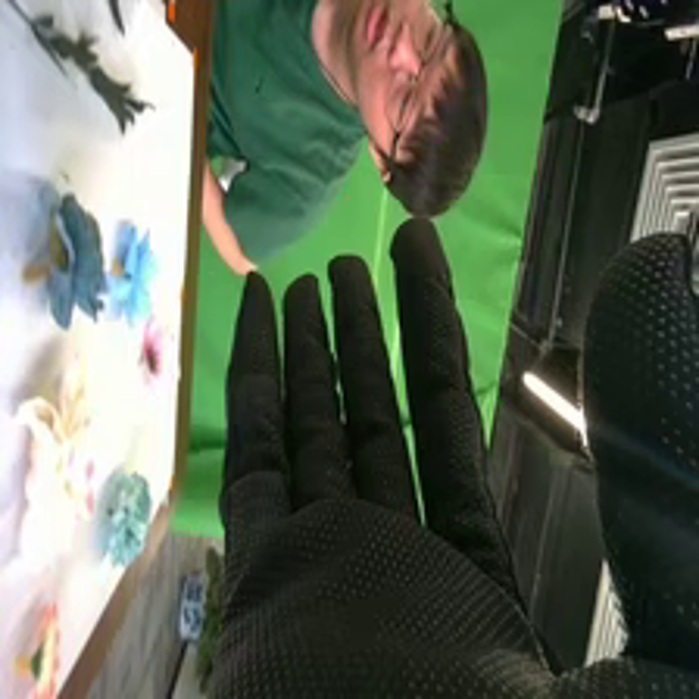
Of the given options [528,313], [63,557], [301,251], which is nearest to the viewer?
[63,557]

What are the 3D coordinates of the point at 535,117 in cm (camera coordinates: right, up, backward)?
(77.9, 55.4, -149.6)

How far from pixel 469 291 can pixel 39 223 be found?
4.837 ft

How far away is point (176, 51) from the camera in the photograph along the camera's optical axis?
0.349 metres

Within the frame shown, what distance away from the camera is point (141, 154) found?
300mm

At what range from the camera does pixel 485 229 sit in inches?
58.47

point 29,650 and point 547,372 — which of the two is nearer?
point 29,650

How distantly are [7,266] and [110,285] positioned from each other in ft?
0.291

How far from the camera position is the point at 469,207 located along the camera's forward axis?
4.841 ft

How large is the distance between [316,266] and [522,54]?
0.996 m

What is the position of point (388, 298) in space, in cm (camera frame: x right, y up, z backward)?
(14.5, 11.3, -144.2)

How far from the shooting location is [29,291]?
0.195m

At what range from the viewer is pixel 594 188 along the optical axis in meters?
2.453

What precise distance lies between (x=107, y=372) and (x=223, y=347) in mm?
1251

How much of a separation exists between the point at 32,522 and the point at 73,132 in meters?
0.136

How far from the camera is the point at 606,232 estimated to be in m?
2.318

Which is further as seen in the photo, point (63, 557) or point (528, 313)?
point (528, 313)

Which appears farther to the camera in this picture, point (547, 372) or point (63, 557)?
point (547, 372)

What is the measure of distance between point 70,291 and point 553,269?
3097mm

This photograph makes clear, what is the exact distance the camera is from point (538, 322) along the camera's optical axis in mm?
2789

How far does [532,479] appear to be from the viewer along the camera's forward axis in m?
2.548

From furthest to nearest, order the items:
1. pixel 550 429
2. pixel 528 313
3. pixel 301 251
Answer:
pixel 528 313
pixel 550 429
pixel 301 251

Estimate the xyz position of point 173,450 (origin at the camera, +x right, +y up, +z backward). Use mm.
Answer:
(-225, -73, -440)
